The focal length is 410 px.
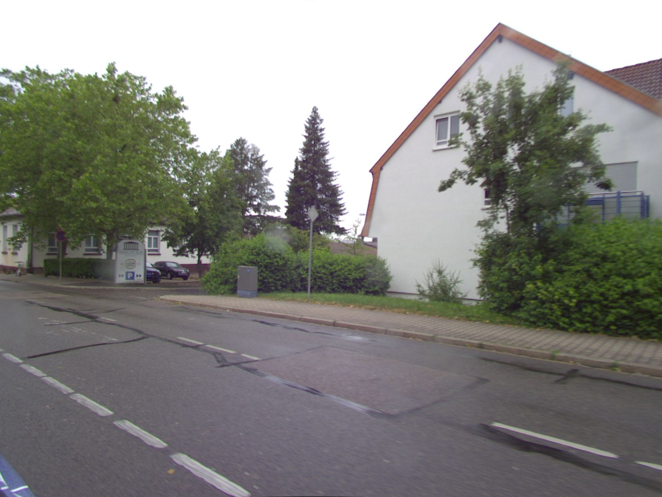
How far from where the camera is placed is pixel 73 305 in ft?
42.6

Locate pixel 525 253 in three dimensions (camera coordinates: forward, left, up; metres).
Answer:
(9.35, -4.29, -0.11)

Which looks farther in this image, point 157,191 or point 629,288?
point 157,191

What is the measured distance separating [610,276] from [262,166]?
163 ft

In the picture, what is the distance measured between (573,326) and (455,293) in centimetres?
868

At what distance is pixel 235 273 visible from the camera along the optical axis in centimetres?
1620

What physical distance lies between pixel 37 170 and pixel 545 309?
24.8 metres

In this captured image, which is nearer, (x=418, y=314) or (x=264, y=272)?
(x=418, y=314)

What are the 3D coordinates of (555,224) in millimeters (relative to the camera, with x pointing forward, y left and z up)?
(10587, -5605, 590)

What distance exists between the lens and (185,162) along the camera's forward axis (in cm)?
2469

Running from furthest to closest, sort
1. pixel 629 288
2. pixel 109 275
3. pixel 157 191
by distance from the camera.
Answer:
pixel 157 191, pixel 109 275, pixel 629 288

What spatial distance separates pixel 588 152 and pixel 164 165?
2543 cm

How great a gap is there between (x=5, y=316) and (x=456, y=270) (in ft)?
51.7

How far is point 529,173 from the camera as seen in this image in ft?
32.8

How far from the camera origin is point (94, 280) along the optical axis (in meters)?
24.8

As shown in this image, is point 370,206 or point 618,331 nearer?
point 618,331

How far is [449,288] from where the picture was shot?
16.1 metres

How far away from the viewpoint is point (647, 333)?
25.1 feet

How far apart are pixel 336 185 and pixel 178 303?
114 ft

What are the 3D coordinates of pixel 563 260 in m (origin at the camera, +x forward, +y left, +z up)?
(9.14, -5.01, -0.24)

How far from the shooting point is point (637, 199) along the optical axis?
12858 millimetres

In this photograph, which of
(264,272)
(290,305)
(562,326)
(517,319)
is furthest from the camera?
(264,272)

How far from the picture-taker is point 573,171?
30.9 ft
